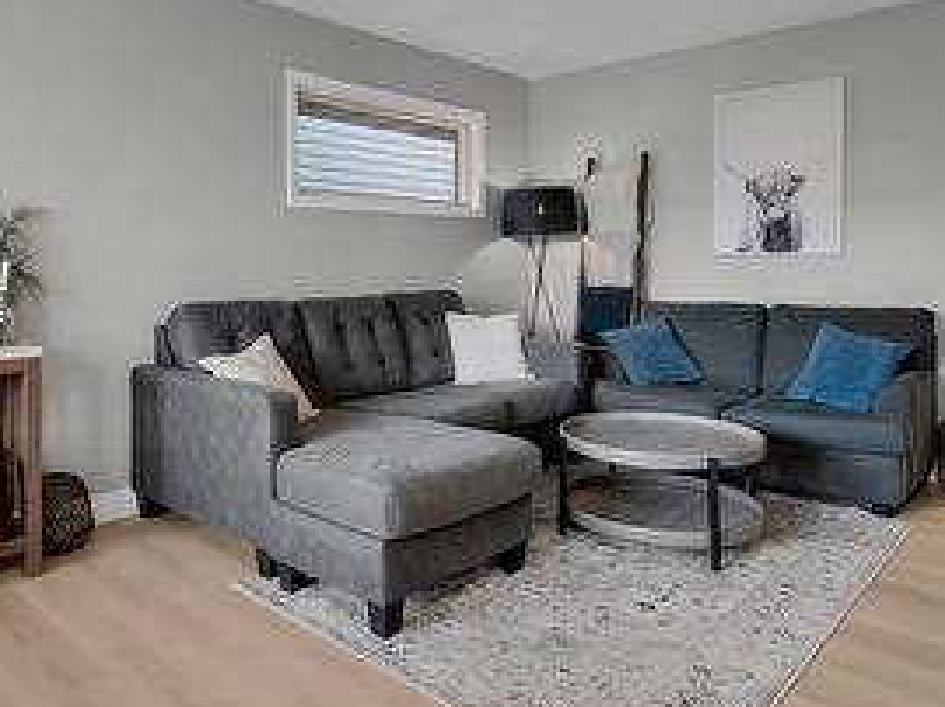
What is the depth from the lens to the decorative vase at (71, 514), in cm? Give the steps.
Edge pixels: (64, 471), (64, 555)
True size across the view ≈ 32.3 cm
Apparent size = 555 - 471 = 84 px
Focal length ≈ 750 px
Depth = focal length × true size / apparent size = 750 × 32.3 / 84 = 288.4 cm
